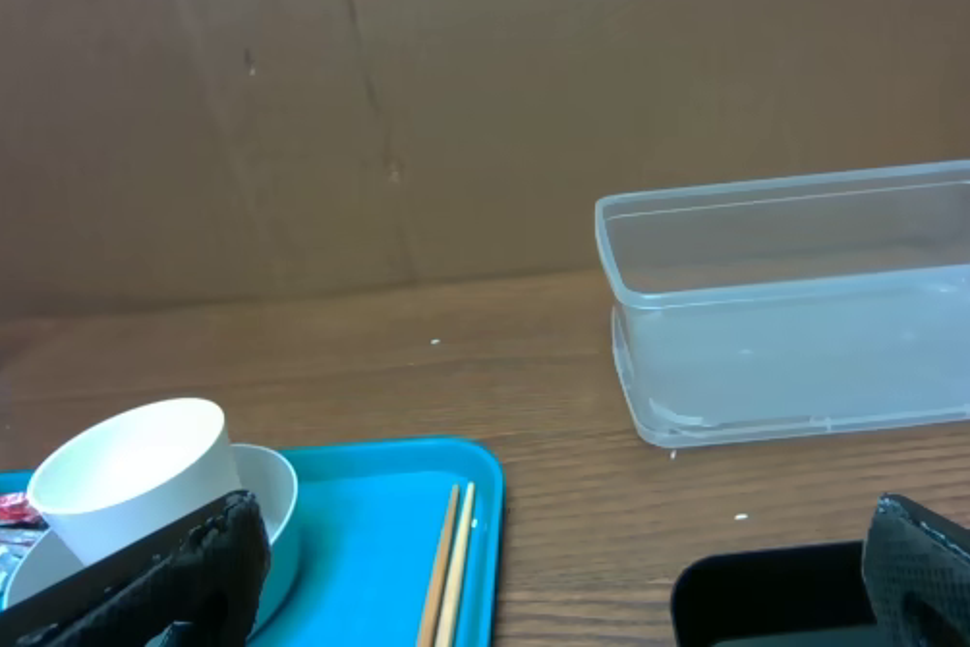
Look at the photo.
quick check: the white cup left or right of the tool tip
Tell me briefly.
Hmm, left.
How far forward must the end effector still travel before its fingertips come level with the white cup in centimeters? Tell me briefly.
14.7 centimeters more.
